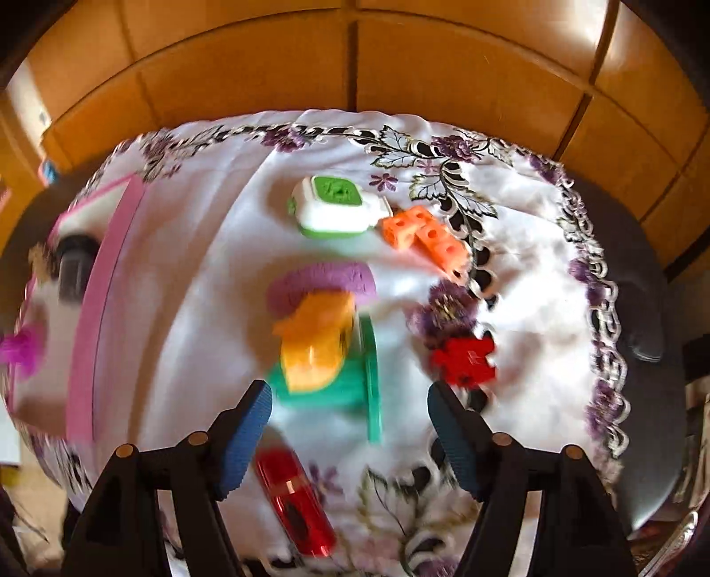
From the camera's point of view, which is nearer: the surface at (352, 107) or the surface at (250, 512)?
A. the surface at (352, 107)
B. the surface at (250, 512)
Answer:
B
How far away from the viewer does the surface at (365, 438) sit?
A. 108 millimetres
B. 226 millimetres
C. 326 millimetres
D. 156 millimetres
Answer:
D
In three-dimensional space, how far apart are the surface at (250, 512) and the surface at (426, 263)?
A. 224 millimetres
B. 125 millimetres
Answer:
A
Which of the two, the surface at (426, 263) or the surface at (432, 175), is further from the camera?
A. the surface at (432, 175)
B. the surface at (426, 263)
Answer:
A
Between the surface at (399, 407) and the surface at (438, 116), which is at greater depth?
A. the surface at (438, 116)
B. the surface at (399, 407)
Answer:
A
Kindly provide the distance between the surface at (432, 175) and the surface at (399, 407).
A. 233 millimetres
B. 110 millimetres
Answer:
A
